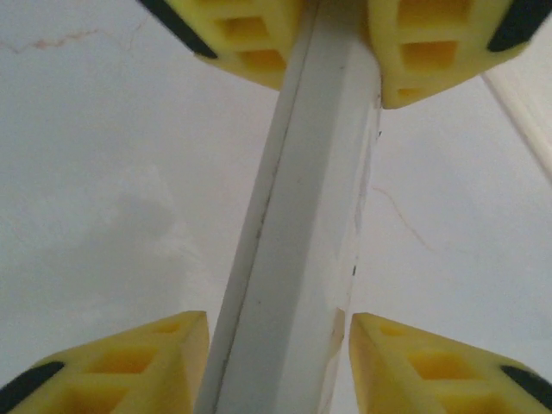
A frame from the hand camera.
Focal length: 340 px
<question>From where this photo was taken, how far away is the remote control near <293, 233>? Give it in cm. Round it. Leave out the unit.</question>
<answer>6</answer>
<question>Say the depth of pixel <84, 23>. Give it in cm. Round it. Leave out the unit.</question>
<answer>25</answer>
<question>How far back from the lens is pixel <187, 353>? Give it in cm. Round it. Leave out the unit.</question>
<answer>7</answer>
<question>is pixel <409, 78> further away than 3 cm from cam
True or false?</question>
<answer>True</answer>
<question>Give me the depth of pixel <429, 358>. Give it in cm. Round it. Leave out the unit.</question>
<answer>7</answer>
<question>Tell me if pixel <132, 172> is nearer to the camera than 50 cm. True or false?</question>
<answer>True</answer>
